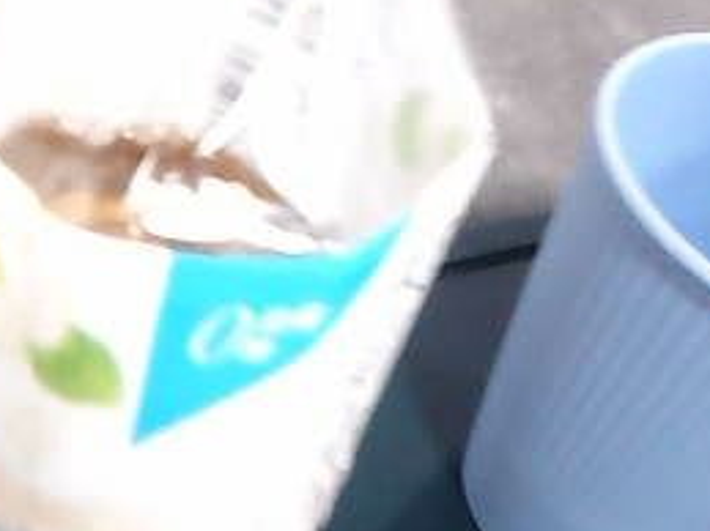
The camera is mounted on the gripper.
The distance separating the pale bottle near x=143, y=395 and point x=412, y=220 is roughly 3.0 centimetres.
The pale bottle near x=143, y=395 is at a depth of 11.7 centimetres.
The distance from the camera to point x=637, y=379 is 23.3 centimetres.
